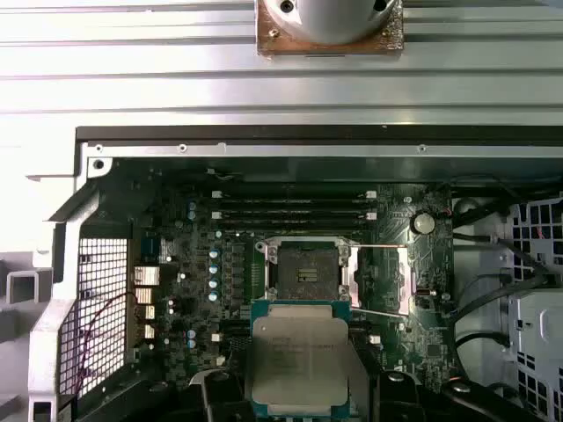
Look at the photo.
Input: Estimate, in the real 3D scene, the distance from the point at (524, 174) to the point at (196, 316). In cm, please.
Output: approx. 33.1 cm
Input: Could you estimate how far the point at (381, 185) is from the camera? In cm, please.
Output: approx. 34.7 cm
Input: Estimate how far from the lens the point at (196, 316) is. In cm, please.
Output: approx. 34.2 cm
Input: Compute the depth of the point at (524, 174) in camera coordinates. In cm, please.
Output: approx. 30.8 cm
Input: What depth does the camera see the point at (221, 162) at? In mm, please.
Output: approx. 277 mm
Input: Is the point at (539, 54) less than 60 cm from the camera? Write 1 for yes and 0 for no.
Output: 1
